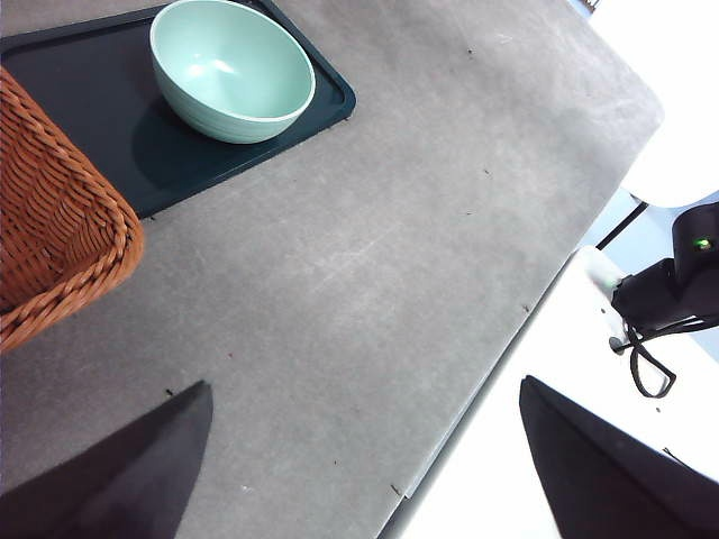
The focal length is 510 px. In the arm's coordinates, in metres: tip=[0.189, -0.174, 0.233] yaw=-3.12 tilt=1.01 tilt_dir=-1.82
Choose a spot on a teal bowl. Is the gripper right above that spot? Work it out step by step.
Teal bowl: at (234, 71)
Where the gripper would land: (225, 524)
Offset right in the picture ≈ -0.049 m
Offset up in the picture ≈ 0.343 m
Picture right, in the arm's axes = (cos(yaw), sin(yaw)) = (cos(-3.12), sin(-3.12)) = (-1.000, -0.022)
Picture up, in the arm's axes = (-sin(yaw), cos(yaw)) = (0.022, -1.000)
Move = offset right × picture right + offset up × picture up = -0.049 × (-1.000, -0.022) + 0.343 × (0.022, -1.000) = (0.057, -0.342) m
New position = tip + move = (0.189, -0.174) + (0.057, -0.342) = (0.246, -0.516) m
Distance to move = √(0.057² + (-0.342)²) = 0.347 m
Lined up (within 0.02 m)? 0.347 ≥ 0.02, so no
